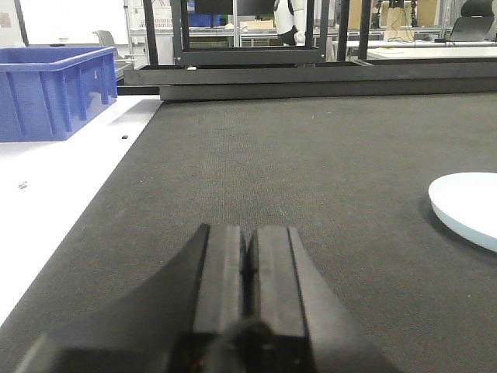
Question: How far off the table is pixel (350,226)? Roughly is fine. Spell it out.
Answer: zero centimetres

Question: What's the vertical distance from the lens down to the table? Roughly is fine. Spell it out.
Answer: twenty-one centimetres

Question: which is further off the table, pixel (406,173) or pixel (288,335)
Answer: pixel (288,335)

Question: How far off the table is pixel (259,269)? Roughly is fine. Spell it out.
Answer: fifteen centimetres

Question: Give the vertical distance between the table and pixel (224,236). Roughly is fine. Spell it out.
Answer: fifteen centimetres

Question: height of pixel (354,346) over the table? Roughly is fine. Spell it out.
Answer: fifteen centimetres

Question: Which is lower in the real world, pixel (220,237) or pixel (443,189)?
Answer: pixel (443,189)

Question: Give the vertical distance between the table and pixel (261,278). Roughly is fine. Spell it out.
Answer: fifteen centimetres

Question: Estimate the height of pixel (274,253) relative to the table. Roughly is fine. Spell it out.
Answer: fifteen centimetres

